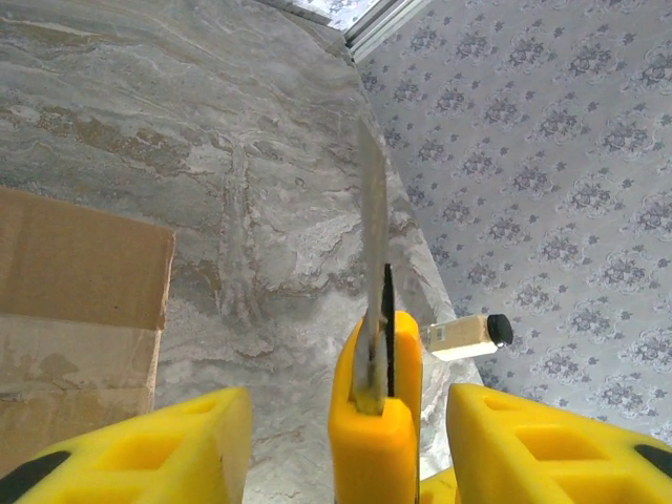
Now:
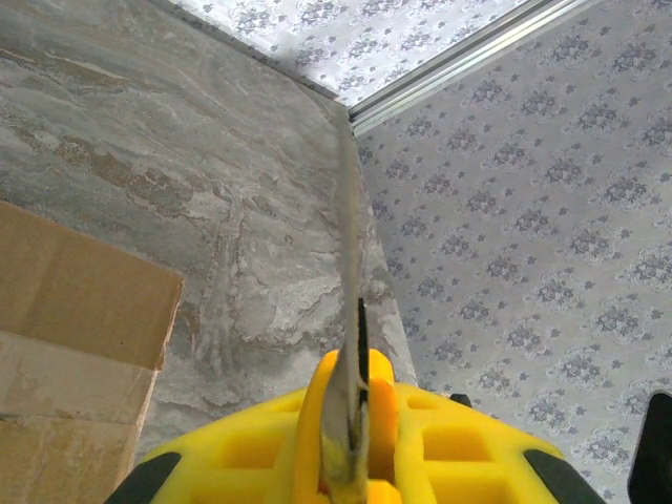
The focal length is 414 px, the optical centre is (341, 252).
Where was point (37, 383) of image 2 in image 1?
[30, 359]
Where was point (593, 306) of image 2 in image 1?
[634, 205]
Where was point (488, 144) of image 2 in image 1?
[502, 44]
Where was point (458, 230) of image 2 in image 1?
[478, 146]
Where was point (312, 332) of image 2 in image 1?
[337, 273]
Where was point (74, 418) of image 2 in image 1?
[77, 388]
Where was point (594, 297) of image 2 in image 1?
[634, 196]
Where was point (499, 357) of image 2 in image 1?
[535, 272]
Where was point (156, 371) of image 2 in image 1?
[159, 330]
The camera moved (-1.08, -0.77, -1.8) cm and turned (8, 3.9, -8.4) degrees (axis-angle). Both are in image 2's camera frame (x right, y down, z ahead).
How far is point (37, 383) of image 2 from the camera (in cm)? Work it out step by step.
Match in image 1: (30, 359)
Lens distortion: small
Corrected for the turn = (30, 359) rotated by (-8, -3.9, 8.4) degrees = (-49, 377)
Shift in x = -49 - 37 = -86 px
Pixels from centre = -49 - 341 = -390 px
Depth = (focal length * move right - pixels from centre * move ahead) / shift = (414 * (-1.08) - (-390) * (-1.8)) / (-86) = (-447.12 - 702) / (-86) = -1149.12 / (-86) = 13.4 cm
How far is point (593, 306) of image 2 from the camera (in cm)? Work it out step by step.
Match in image 1: (634, 205)
Lens distortion: small
Corrected for the turn = (634, 205) rotated by (-8, -3.9, 8.4) degrees = (593, 303)
Shift in y = 303 - 306 = -3 px, too small to triangulate
Depth ~ 59.5 cm
